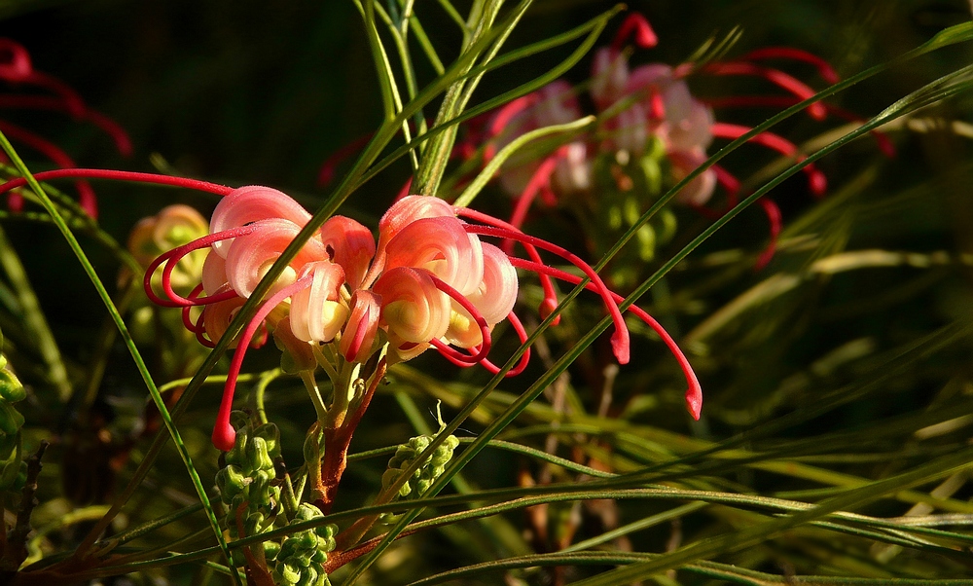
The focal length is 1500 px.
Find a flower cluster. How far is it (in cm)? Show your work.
Pixel: (366, 287)
Opposite edges: (148, 275), (673, 342)
Size in the image = sqrt((673 - 148)**2 + (342 - 275)**2) = 529 px
Actual size ~ 7.1 cm
Distance from the camera = focal length * actual size / size in the image = 1500 * 7.1 / 529 = 20.1 cm
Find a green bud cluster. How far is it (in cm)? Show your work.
Pixel: (249, 479)
Opposite edges: (243, 565), (249, 419)
Size in the image = sqrt((249 - 243)**2 + (565 - 419)**2) = 146 px
Actual size ~ 1.9 cm
Distance from the camera = focal length * actual size / size in the image = 1500 * 1.9 / 146 = 19.5 cm
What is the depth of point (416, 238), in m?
0.202
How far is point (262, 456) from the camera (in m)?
0.193
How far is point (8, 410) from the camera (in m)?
0.204
